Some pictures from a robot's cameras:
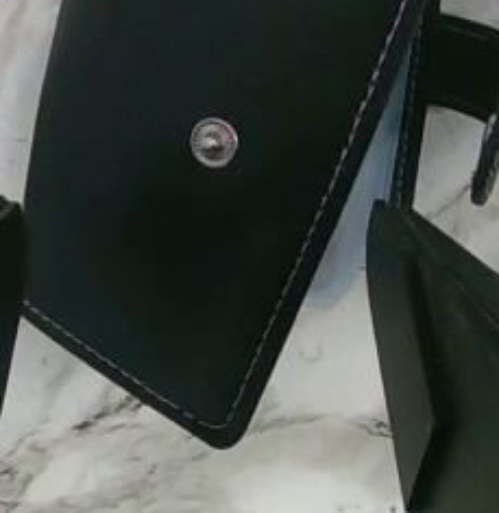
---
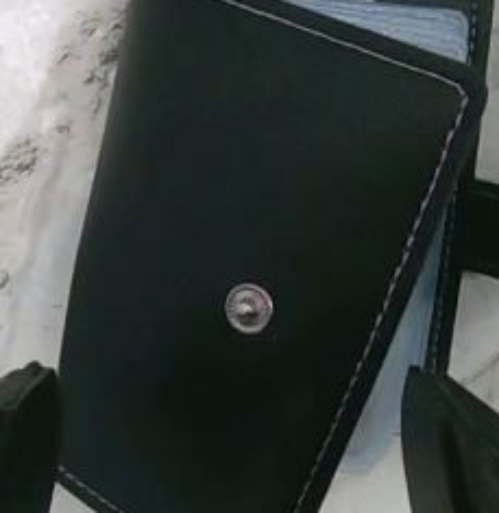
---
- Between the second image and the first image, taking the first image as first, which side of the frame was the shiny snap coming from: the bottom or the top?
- the top
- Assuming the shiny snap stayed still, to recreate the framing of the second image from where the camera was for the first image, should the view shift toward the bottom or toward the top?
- toward the top
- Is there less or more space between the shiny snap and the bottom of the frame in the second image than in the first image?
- less
